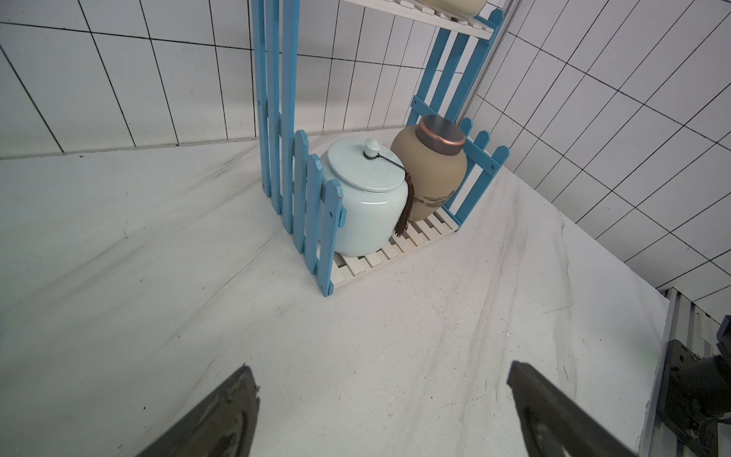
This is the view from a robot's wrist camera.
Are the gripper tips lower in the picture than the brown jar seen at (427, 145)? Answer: yes
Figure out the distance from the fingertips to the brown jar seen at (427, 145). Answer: 12.3 in
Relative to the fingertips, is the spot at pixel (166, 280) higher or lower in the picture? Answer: higher
